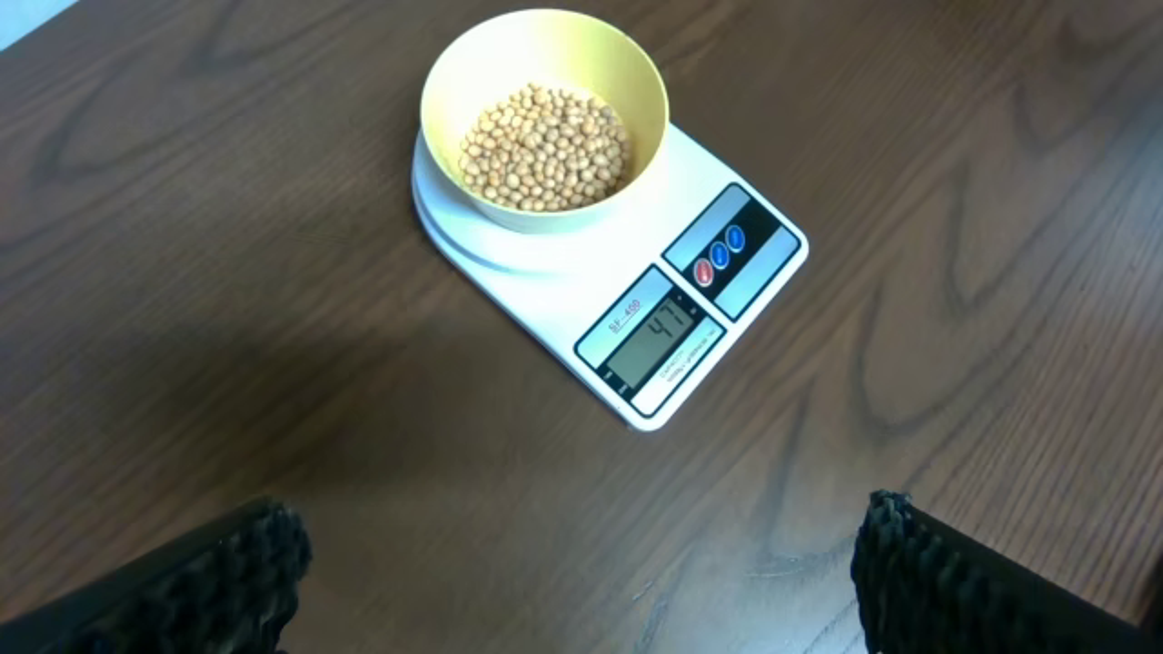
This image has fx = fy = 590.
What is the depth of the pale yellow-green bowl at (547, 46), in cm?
28.7
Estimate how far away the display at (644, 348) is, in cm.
32.4
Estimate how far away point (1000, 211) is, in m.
0.371
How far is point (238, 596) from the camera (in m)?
0.078
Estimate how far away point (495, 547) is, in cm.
29.4
